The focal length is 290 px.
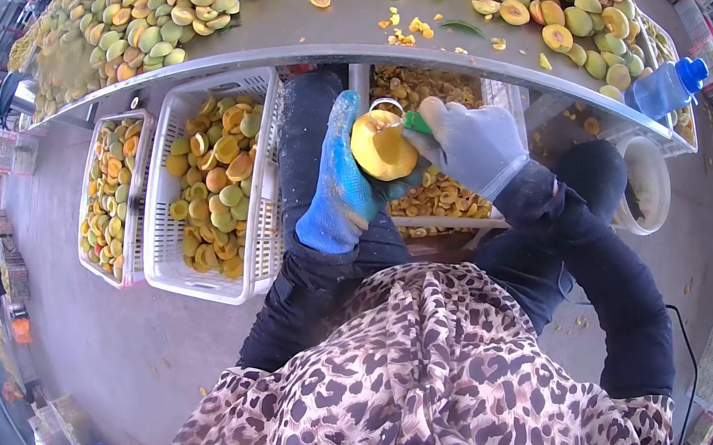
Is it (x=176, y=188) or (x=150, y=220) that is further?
(x=176, y=188)

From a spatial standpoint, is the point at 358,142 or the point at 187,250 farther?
the point at 187,250

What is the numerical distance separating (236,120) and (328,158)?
1.603ft

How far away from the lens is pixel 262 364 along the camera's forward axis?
0.275 metres

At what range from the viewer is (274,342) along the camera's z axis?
278mm

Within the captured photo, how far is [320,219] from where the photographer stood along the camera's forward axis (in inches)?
10.43

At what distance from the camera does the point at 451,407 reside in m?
0.143

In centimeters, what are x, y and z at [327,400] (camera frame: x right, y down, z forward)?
(-1.9, 11.6, 15.9)

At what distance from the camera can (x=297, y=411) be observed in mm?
156

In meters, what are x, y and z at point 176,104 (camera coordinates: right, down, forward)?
(-0.490, -0.319, 0.610)

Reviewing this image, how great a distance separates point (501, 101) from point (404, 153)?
40.4cm

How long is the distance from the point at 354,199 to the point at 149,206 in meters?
0.607

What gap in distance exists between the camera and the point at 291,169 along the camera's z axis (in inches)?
15.42

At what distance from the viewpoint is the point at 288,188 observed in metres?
0.400

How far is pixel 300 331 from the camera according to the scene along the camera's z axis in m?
0.286

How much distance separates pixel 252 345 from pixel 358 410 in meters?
0.179

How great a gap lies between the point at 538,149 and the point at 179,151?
3.340 ft

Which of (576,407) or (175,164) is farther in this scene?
(175,164)

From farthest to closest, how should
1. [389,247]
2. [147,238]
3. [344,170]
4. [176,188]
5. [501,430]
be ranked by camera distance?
[176,188] > [147,238] > [389,247] > [344,170] > [501,430]

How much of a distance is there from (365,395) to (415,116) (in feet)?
0.782

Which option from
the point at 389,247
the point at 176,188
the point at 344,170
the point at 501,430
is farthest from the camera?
the point at 176,188

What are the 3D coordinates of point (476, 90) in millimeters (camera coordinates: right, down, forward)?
(330, -365, 676)

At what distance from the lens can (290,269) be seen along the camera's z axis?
0.280 m
